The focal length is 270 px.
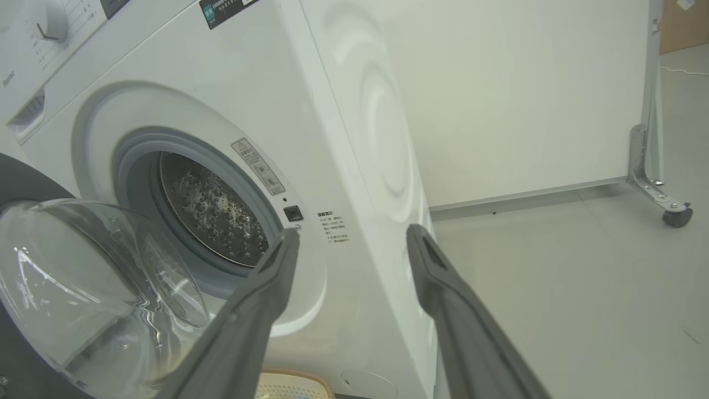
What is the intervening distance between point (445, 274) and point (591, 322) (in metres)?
0.691

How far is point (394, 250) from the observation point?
1.353 ft

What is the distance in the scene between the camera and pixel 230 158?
13.64 inches

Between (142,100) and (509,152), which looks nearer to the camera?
(142,100)

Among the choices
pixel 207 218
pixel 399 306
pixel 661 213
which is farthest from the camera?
pixel 661 213

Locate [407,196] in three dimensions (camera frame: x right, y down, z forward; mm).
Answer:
(106, -3, 534)

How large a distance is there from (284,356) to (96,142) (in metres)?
0.491

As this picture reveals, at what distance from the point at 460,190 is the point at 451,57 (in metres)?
0.417

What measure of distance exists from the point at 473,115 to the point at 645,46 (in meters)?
0.431

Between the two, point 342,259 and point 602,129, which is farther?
point 602,129

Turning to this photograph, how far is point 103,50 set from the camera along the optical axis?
0.306 metres

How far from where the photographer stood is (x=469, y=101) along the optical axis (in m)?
0.798

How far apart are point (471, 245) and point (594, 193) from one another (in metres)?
0.444

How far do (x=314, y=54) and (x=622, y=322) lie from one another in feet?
2.429

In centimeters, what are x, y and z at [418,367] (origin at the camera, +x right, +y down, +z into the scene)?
(10.7, 27.7, 44.8)

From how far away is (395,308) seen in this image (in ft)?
1.268

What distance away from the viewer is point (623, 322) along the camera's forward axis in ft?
1.722

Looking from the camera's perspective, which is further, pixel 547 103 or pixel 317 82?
pixel 547 103

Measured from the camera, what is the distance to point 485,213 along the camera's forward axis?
0.991m

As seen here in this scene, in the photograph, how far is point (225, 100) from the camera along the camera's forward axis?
288 mm

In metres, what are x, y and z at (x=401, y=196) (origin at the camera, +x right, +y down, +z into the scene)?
(0.085, -0.003, 0.486)

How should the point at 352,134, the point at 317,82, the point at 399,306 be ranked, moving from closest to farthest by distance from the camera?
the point at 317,82 → the point at 352,134 → the point at 399,306

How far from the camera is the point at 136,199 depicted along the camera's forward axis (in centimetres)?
46.8
